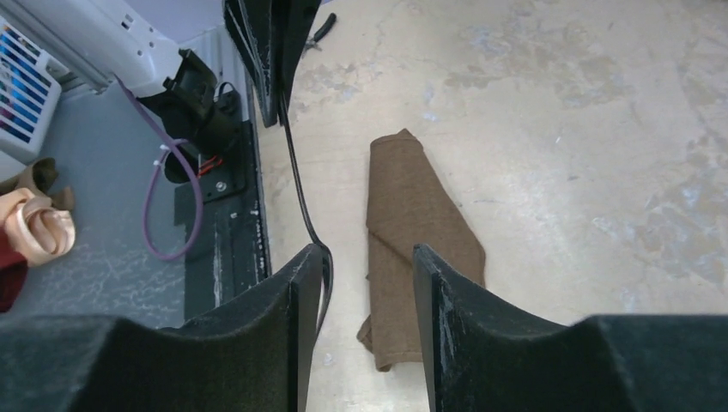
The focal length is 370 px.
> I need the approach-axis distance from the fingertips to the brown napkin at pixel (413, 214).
That'd be 16.9 cm.
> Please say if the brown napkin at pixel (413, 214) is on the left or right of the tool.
Right, as far as I can tell.
